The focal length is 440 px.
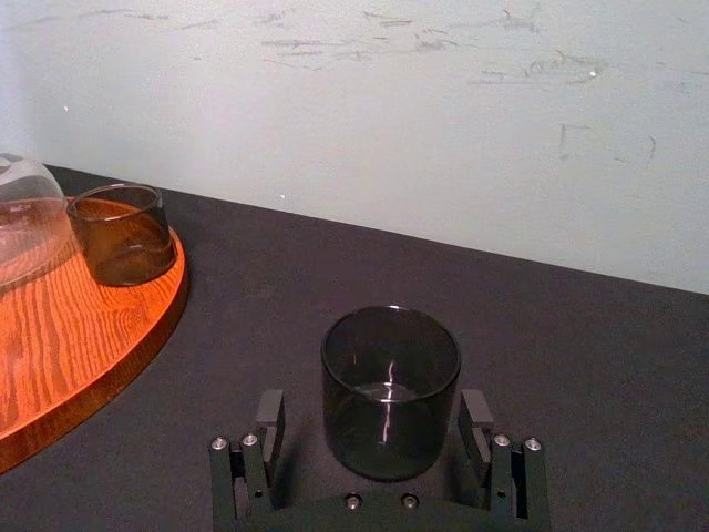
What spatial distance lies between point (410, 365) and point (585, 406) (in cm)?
10.5

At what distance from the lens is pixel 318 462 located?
21.7 cm

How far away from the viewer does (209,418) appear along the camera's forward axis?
0.238 m

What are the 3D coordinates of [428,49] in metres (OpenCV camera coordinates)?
(0.056, -0.176, 0.341)

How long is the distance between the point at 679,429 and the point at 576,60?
0.250 metres

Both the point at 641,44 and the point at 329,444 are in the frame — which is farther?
the point at 641,44

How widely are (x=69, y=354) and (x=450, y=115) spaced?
32.7cm

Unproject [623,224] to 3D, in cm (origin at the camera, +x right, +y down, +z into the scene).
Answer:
(21.6, -3.9, 35.2)

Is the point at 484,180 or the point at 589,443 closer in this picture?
the point at 589,443

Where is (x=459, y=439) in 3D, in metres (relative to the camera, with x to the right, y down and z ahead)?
(0.054, 0.088, 0.229)

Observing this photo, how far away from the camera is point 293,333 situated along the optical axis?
299 mm

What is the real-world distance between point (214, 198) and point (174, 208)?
4.4cm

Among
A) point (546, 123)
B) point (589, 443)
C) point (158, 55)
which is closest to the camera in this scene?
point (589, 443)

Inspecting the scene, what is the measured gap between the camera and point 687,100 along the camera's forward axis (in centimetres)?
29.8

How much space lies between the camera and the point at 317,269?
0.366 m

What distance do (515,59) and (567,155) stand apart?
0.277 ft

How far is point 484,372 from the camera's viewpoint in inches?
10.63

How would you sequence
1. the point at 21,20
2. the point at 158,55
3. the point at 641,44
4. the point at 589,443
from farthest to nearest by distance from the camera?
the point at 21,20 > the point at 158,55 > the point at 641,44 > the point at 589,443

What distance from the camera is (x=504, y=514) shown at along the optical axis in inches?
5.36

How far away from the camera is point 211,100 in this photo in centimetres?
43.5

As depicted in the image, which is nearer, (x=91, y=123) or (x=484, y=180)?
(x=484, y=180)

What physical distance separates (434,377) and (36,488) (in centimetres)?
19.8

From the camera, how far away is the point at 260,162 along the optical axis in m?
0.450
